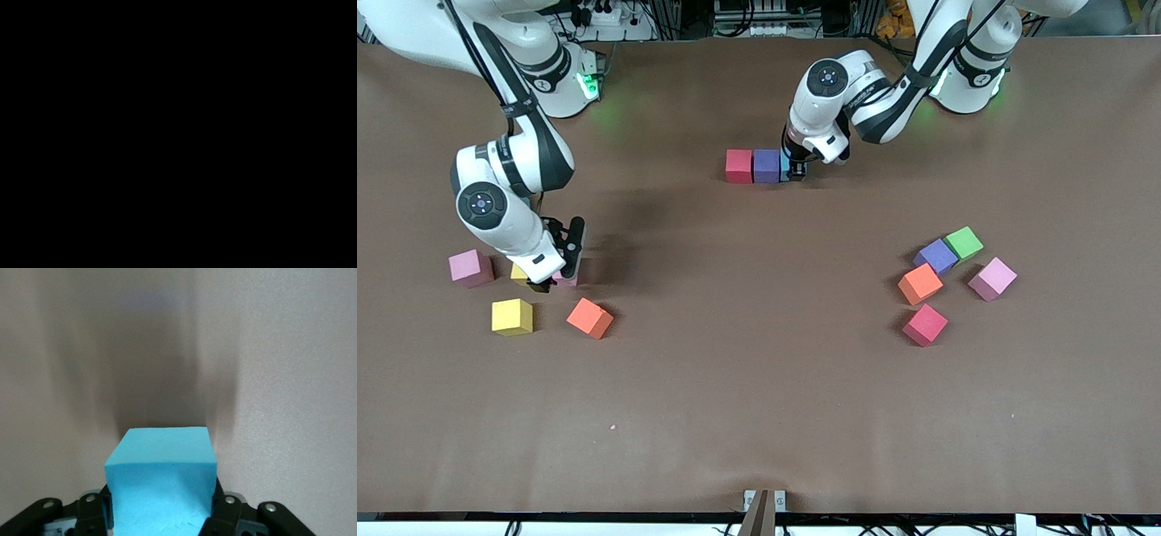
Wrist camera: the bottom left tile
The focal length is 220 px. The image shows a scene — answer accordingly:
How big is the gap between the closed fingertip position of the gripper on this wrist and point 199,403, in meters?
0.068

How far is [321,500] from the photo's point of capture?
0.173 meters

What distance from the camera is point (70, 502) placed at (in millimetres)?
213

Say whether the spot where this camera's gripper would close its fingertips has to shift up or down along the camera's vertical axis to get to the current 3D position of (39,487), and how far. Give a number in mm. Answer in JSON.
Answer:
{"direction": "down", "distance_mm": 20}

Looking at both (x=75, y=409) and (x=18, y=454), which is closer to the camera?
(x=75, y=409)

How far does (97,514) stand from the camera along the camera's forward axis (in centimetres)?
9.4

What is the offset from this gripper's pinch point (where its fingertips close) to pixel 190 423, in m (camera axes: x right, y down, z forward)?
(0.019, -0.047, 0.007)

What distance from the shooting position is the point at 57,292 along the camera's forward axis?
15.8cm

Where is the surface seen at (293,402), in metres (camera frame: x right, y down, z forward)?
(0.082, -0.001, 0.155)

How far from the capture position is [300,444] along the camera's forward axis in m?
0.163

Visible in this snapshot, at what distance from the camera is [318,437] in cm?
15.9

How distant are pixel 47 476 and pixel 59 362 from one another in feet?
0.375

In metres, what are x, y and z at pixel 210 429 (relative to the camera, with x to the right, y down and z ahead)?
(0.024, 0.020, 0.170)

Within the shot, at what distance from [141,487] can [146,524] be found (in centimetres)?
2.4

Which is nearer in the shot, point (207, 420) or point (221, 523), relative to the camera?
point (221, 523)

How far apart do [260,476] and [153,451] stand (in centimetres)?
9.9

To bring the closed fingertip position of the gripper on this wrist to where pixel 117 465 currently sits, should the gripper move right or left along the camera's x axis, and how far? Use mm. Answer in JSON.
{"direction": "left", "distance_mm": 23}

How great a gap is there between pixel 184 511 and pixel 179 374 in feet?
0.302

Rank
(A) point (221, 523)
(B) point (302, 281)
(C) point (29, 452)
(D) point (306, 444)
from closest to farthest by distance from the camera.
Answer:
(A) point (221, 523)
(B) point (302, 281)
(D) point (306, 444)
(C) point (29, 452)

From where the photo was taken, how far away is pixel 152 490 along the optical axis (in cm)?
11.9

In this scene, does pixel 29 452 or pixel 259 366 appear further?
pixel 29 452

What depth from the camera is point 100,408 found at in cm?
18.0

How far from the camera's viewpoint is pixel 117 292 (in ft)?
0.499

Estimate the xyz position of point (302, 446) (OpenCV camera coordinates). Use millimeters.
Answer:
(93, 32, 163)

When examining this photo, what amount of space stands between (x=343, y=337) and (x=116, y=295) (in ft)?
0.511

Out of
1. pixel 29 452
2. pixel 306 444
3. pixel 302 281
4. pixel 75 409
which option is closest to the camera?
pixel 302 281

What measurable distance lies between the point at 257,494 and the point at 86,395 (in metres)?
0.164
